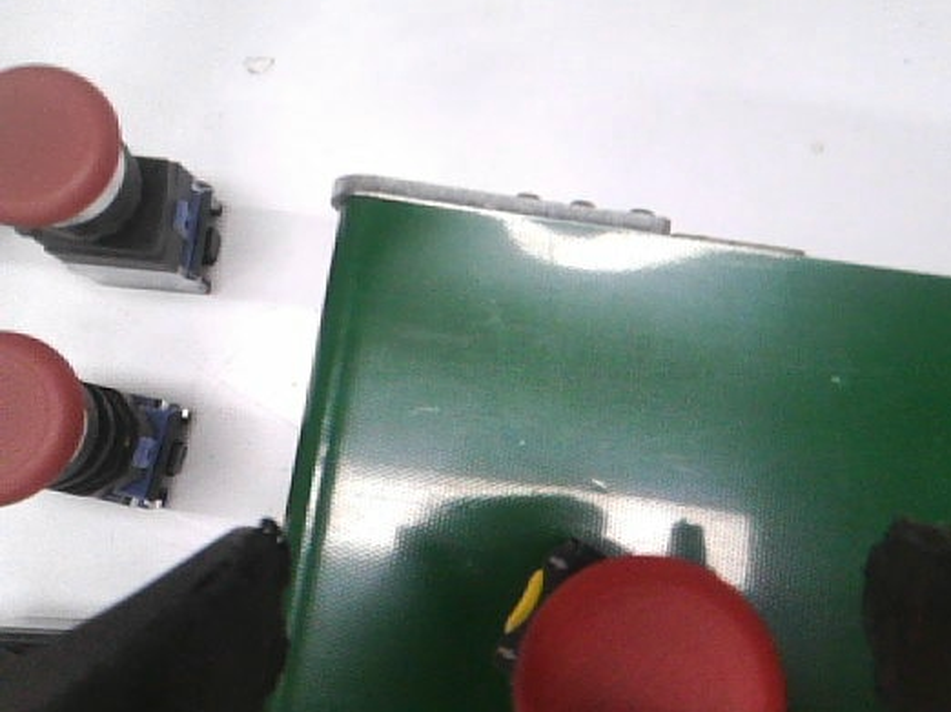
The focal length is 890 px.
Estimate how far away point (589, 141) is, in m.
0.29
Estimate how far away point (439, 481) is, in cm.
20.0
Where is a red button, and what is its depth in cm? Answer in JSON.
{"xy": [647, 696], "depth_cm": 12.9}
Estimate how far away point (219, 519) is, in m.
0.26
